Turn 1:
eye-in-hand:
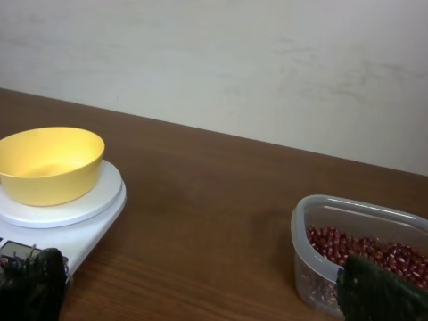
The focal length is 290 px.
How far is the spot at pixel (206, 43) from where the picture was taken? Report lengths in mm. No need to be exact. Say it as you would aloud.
Five hundred sixty-two millimetres

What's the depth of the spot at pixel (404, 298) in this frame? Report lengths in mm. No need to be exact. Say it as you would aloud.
Sixty-eight millimetres

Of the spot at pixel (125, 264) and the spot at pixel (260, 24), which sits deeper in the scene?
The spot at pixel (260, 24)

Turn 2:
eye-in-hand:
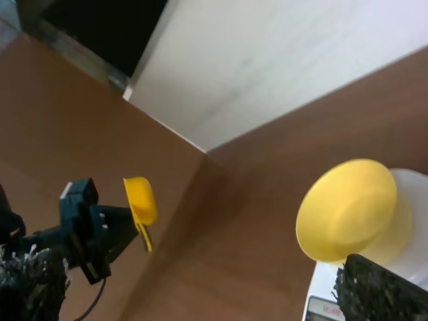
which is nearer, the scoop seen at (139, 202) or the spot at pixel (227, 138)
The scoop seen at (139, 202)

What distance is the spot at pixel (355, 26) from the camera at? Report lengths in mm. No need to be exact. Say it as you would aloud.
Four hundred eighty-nine millimetres

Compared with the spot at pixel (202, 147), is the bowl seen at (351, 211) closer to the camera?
Yes

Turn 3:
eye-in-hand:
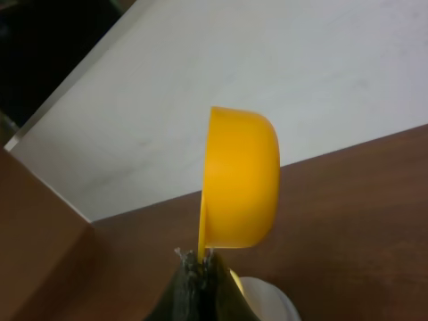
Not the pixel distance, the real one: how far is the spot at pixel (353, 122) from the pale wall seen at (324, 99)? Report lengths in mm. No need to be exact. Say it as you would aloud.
Fifty-nine millimetres

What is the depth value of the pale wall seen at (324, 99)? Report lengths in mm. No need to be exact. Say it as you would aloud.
Four hundred fifty-four millimetres

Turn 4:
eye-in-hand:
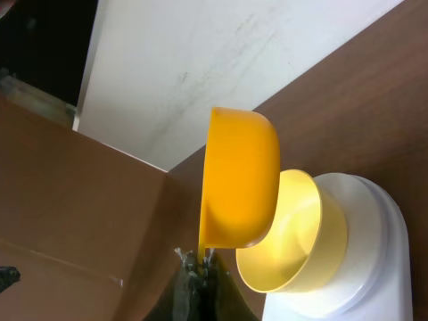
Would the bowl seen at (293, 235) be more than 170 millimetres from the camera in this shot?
Yes

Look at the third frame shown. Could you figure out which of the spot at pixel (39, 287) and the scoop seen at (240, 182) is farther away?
The spot at pixel (39, 287)

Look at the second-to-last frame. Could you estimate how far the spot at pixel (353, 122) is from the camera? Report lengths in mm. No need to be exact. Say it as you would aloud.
Four hundred sixty millimetres

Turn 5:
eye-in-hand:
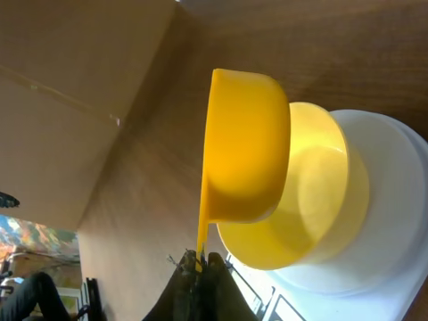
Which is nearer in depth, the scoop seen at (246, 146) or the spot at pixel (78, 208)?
The scoop seen at (246, 146)

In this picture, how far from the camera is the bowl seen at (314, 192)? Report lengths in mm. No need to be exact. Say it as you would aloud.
Two hundred twenty-one millimetres

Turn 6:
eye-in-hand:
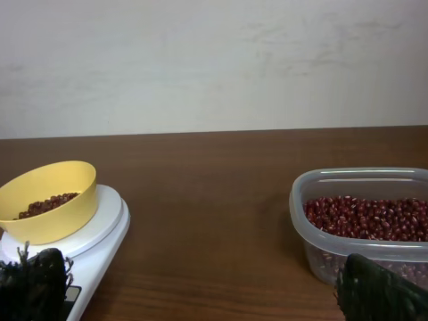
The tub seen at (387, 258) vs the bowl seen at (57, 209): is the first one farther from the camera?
No

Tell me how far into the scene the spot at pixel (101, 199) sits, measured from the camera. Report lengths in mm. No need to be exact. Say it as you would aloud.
Three hundred seventy-four millimetres

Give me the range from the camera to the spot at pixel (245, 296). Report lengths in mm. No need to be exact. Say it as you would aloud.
Two hundred seventy-eight millimetres

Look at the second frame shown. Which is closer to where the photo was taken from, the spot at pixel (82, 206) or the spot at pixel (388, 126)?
The spot at pixel (82, 206)

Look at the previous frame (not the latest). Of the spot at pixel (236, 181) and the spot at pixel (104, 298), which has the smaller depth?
The spot at pixel (236, 181)

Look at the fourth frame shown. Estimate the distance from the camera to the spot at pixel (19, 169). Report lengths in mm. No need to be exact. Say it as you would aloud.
Eight hundred eighty-nine millimetres

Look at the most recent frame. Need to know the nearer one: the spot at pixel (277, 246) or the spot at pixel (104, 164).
The spot at pixel (277, 246)

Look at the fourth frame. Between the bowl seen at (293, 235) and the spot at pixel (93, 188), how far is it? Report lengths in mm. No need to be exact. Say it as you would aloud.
Eight hundred twenty-four millimetres

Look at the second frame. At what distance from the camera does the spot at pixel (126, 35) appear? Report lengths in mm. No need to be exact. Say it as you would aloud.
Eight hundred ninety-seven millimetres

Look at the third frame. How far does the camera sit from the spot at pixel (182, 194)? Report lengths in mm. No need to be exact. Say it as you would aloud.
Seven hundred thirty-five millimetres

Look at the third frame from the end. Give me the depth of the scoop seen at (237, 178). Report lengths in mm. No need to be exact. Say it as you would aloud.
Ninety-four millimetres

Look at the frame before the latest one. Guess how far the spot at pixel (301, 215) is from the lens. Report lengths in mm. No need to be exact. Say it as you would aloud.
Two hundred twenty-four millimetres

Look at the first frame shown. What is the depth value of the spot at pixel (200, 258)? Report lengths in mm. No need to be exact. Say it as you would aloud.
Three hundred twenty-two millimetres

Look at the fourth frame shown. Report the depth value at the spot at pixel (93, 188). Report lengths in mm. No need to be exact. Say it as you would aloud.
Nine hundred seventy-two millimetres

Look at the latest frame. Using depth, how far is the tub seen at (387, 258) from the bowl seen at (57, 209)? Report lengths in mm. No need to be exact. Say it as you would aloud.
Two hundred ninety-nine millimetres

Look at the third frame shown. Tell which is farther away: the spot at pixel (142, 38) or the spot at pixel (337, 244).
The spot at pixel (142, 38)

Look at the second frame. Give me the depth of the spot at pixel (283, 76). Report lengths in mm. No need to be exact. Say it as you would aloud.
Six hundred fifty millimetres

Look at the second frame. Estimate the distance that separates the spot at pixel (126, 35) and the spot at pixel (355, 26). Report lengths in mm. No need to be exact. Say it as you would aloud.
Six hundred seventy-six millimetres

